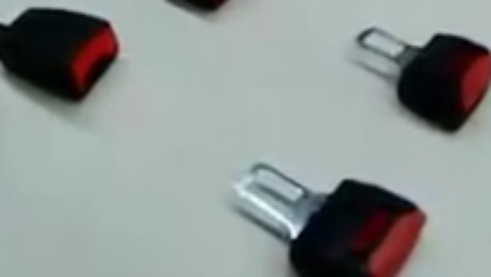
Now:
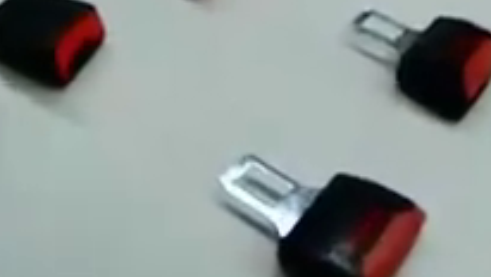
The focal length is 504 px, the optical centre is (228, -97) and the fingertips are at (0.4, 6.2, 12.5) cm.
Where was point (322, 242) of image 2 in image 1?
[330, 244]
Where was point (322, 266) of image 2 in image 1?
[332, 264]
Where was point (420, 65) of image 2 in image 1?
[420, 78]
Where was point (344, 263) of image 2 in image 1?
[352, 262]
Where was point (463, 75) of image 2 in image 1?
[461, 88]
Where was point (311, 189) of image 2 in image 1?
[319, 195]
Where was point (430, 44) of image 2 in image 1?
[429, 58]
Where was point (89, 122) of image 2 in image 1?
[104, 133]
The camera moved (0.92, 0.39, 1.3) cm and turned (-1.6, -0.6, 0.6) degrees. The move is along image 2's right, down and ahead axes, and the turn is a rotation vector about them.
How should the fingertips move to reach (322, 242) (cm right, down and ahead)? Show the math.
Same point in image 1: (330, 244)
Lens distortion: too large to triangulate
Depth by eye ≈ 15.5 cm
Right of the camera ≈ 3.5 cm
Down from the camera ≈ 12.6 cm
Offset = (right, down, depth) − fingertips = (3.5, 12.6, 15.5) − (0.4, 6.2, 12.5) = (3.1, 6.4, 3.0) cm
Between the fingers? no
